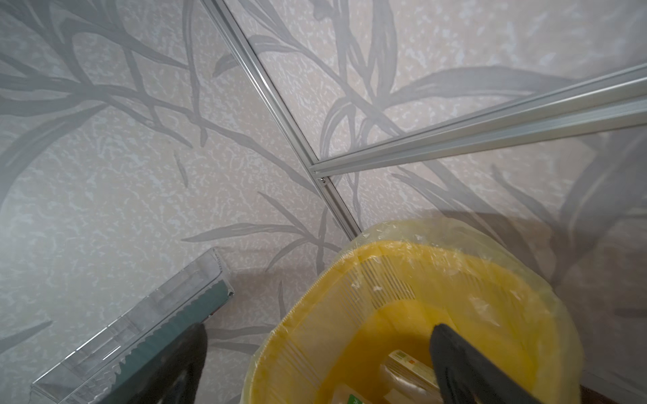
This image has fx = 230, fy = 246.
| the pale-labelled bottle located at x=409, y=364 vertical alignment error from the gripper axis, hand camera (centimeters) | down: 25.9 |
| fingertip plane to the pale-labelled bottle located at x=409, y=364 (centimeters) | 13.5 |
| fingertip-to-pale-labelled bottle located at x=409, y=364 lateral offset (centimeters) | right: 14.2 |
